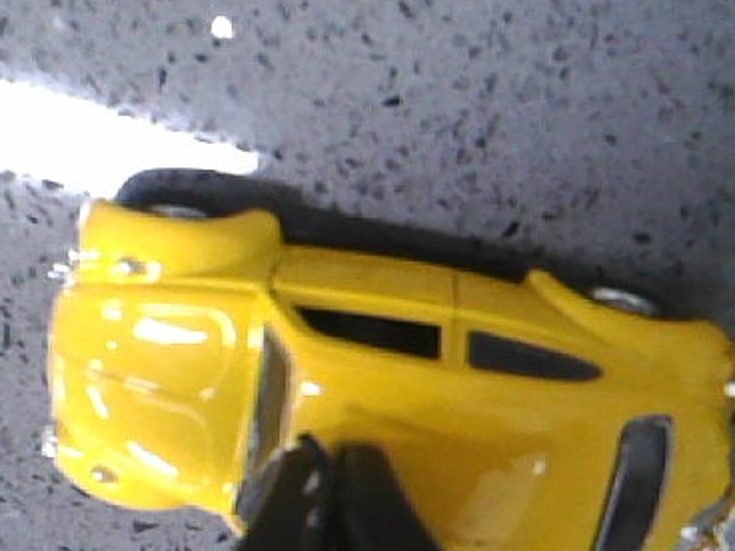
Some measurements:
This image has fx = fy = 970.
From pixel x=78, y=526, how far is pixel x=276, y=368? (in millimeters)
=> 65 millimeters
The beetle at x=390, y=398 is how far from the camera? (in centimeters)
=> 12.7 centimeters
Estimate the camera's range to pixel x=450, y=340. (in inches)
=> 5.2 inches
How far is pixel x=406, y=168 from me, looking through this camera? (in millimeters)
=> 153 millimeters
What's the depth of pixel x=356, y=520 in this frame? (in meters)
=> 0.095 meters
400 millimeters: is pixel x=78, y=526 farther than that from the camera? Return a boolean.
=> false
